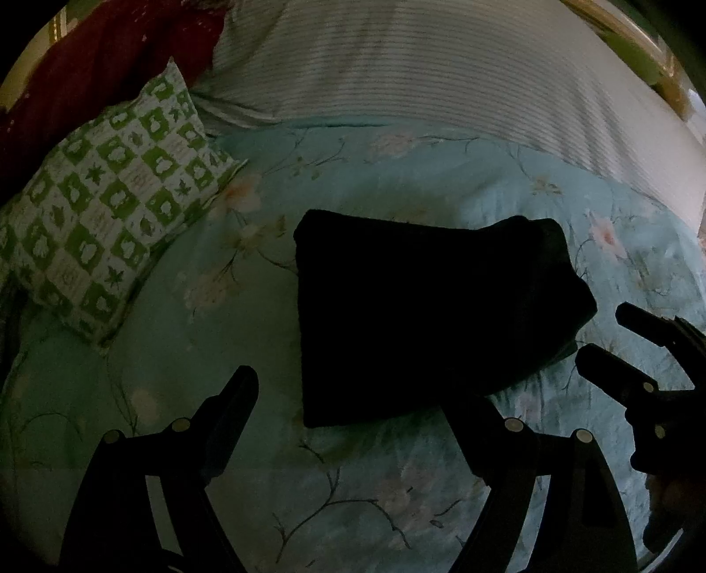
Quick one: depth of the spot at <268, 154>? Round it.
Looks like 37 centimeters.
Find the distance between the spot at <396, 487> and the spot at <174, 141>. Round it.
Roughly 45 centimeters.
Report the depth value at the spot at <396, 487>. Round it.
Its depth is about 16 centimeters.
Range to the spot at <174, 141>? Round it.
The spot at <174, 141> sits about 26 centimeters away.
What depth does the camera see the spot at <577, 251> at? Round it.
Close to 26 centimeters.
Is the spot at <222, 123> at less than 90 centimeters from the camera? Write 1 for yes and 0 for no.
1
